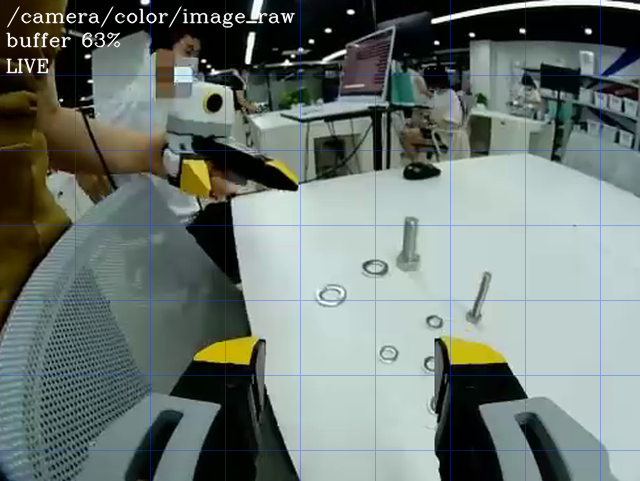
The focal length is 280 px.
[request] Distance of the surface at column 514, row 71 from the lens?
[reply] about 292.9 centimetres
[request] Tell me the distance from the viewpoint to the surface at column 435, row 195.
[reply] about 55.8 centimetres
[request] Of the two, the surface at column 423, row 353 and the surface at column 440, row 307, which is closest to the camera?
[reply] the surface at column 423, row 353
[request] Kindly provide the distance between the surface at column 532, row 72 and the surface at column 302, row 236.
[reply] about 455.9 centimetres
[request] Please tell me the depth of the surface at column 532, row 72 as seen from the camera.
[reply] about 263.9 centimetres
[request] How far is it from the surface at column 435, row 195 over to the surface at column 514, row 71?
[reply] about 443.5 centimetres
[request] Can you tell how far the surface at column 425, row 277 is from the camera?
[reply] about 32.9 centimetres
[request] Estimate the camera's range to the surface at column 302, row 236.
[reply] about 44.6 centimetres
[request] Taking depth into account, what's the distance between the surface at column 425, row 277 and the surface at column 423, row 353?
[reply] about 12.1 centimetres
